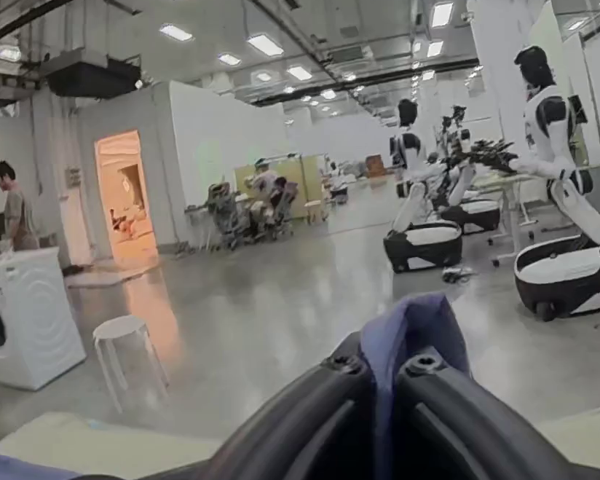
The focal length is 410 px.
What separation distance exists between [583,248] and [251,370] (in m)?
2.12

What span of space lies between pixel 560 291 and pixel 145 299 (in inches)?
168.37

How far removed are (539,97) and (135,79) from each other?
7.21 m

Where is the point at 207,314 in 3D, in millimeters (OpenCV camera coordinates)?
(-875, 704, 3850)

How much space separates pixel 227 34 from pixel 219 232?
4625 millimetres

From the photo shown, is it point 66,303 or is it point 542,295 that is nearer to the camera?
point 542,295

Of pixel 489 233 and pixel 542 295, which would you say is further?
pixel 489 233

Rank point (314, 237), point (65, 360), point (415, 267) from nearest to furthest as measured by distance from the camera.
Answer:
1. point (65, 360)
2. point (415, 267)
3. point (314, 237)

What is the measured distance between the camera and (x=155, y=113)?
7.27 meters

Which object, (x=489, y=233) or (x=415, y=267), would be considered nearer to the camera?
(x=415, y=267)

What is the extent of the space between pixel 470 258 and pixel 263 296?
2.03m

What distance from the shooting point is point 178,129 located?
7326mm

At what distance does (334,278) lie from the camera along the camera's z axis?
4.24 metres

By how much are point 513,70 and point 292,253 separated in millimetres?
4143

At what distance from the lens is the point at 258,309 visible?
12.231 feet

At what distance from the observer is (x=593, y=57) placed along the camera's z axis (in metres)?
2.86

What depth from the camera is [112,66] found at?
6446mm

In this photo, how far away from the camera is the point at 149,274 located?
19.827 feet

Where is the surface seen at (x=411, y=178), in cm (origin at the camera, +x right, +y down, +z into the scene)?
(99.0, -53.9, 358.5)

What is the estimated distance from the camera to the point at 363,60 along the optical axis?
803.2 cm

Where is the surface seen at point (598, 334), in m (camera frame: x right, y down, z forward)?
(1.468, 0.554, 1.715)

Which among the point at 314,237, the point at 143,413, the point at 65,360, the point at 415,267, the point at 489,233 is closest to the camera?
the point at 143,413

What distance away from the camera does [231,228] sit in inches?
278.84
